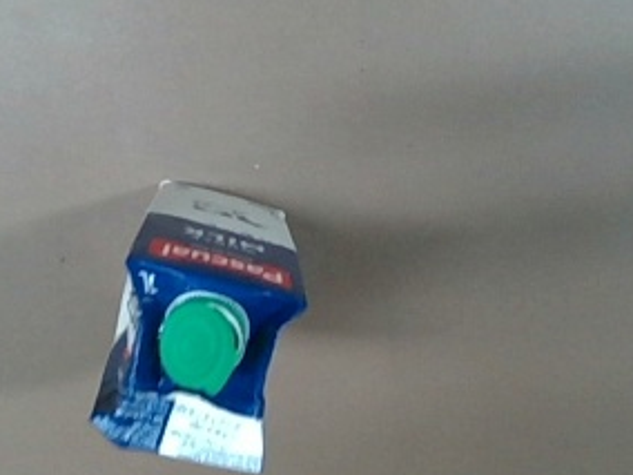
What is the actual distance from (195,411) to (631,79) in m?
0.338

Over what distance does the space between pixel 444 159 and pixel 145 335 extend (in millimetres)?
252

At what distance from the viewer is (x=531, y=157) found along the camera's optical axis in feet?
1.709

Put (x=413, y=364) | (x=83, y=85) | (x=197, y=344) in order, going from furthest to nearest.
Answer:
(x=413, y=364) > (x=83, y=85) > (x=197, y=344)

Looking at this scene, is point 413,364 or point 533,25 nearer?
point 533,25

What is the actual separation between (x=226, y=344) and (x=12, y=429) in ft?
0.916

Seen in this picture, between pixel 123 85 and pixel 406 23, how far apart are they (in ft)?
0.545

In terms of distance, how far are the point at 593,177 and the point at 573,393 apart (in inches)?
5.35

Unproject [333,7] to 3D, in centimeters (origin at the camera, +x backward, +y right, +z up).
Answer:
(-49.0, 0.9, 13.1)

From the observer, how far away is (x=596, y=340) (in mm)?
550

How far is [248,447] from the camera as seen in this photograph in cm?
32.4

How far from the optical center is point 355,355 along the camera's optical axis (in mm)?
537

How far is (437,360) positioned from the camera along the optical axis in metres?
0.543

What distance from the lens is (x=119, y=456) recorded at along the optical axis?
1.762 ft

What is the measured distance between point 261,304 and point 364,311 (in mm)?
208

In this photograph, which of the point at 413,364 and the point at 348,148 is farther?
the point at 413,364

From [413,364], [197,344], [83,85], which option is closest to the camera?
[197,344]

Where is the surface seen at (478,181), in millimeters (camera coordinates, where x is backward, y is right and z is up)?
(-521, 94, 33)

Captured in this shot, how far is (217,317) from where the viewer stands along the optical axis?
1.027 feet

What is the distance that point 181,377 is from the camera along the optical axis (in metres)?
0.311

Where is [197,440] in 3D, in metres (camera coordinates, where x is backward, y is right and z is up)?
(-0.322, -0.045, -0.076)

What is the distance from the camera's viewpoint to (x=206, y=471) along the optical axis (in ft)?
1.788

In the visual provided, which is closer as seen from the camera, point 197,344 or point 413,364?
point 197,344
